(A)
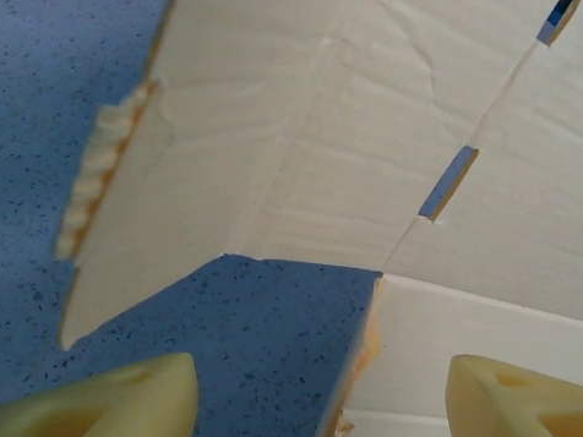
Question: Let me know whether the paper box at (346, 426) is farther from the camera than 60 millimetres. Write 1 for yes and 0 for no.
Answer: 1

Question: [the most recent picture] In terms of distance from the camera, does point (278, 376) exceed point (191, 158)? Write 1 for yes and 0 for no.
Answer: 1

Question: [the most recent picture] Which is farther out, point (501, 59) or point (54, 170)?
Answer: point (54, 170)

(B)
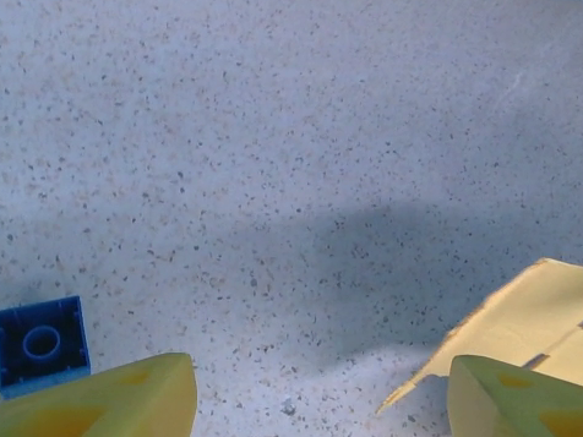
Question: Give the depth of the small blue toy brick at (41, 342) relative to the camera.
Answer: 200 millimetres

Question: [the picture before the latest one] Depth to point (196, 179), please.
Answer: 70 millimetres

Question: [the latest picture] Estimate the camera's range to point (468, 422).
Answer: 82 millimetres

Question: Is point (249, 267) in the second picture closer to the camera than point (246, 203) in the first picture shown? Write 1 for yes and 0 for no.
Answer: 0

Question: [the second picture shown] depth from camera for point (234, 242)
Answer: 293 millimetres

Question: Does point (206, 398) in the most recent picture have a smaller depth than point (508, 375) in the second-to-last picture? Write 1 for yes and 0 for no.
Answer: 0

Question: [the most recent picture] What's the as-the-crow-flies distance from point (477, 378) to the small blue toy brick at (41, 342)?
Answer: 183 millimetres

